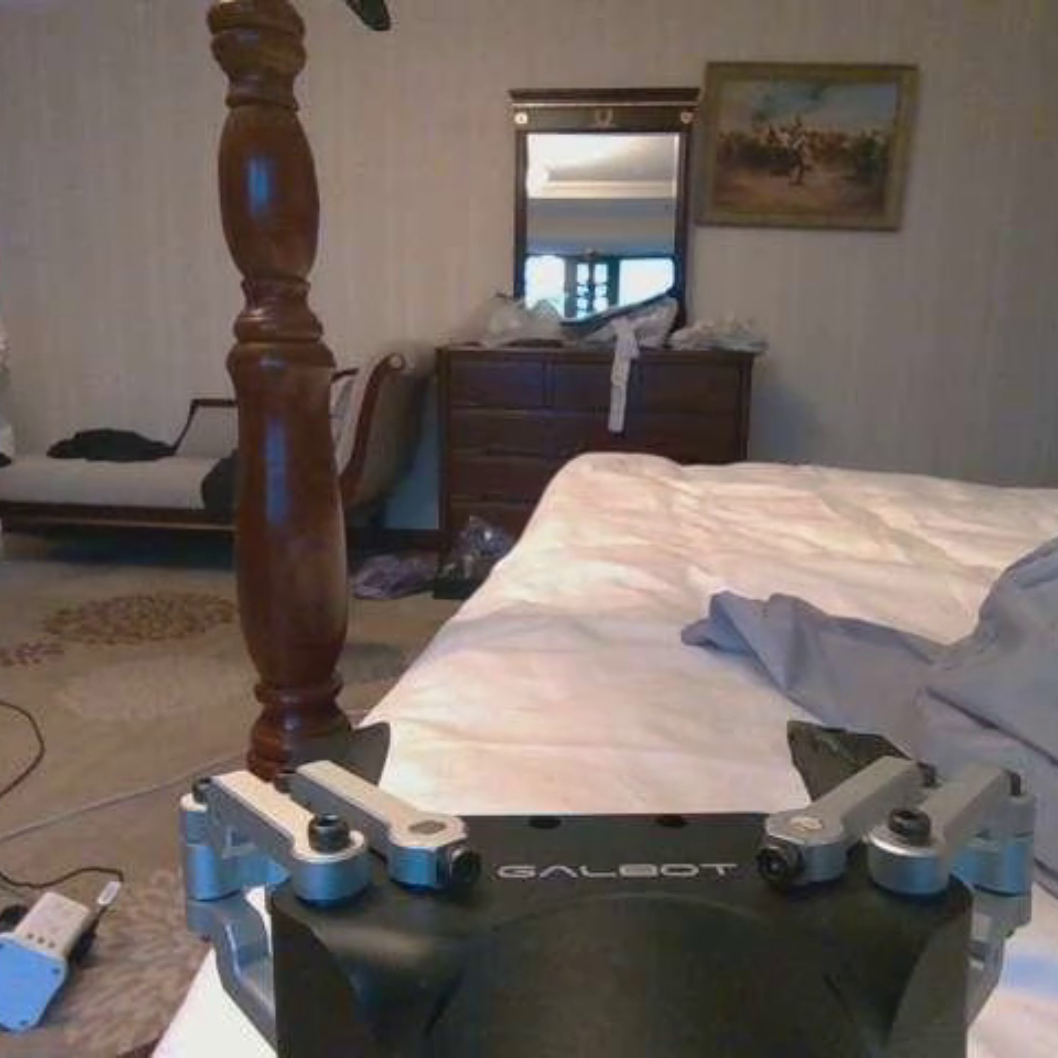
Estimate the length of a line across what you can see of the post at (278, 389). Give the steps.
Real span ≈ 7.7 cm
Endpoints: (234, 392), (329, 386)
Span in pixels = √((329 − 234)² + (392 − 386)²) = 95 px
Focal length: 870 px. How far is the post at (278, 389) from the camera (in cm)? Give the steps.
Distance from the camera = focal length × real span / span in pixels = 870 × 7.7 / 95 = 70.5 cm
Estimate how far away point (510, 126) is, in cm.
351.5
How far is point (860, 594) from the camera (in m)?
0.750
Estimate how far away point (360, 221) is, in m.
3.639
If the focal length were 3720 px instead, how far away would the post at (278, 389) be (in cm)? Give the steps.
Distance from the camera = focal length × real span / span in pixels = 3720 × 7.7 / 95 = 301.5 cm
